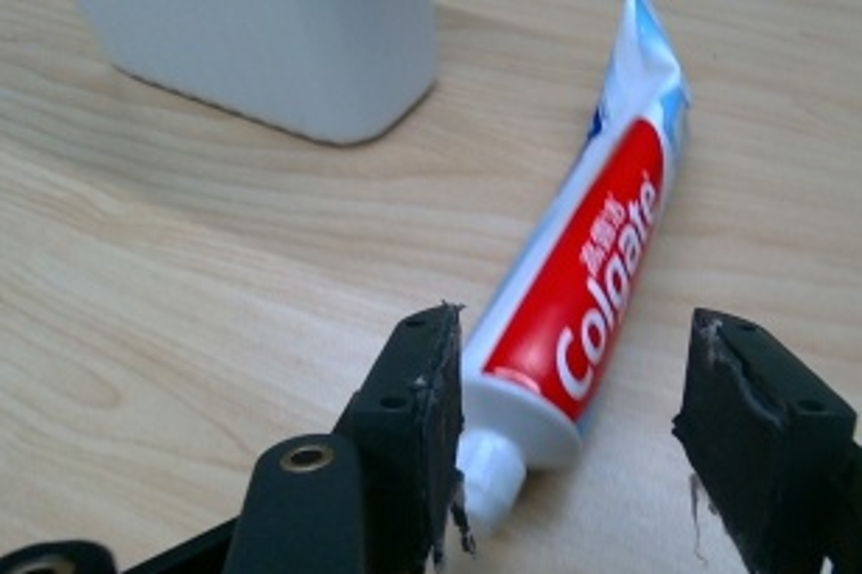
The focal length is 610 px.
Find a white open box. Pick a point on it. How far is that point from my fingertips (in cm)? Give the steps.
Where the fingertips would meet: at (572, 382), depth ≈ 11.2 cm
White open box: at (270, 57), depth ≈ 21.1 cm
Ahead = object depth - fingertip depth = 21.1 - 11.2 = 9.9 cm
Right of the fingertips ≈ -9.8 cm
Down from the fingertips ≈ -10.7 cm
Total distance = sqrt(ahead^2 + right^2 + down^2) = sqrt(9.9^2 + (-9.8)^2 + (-10.7)^2) = 17.6 cm
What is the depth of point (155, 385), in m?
0.174
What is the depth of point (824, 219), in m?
0.220
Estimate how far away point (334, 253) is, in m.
0.205
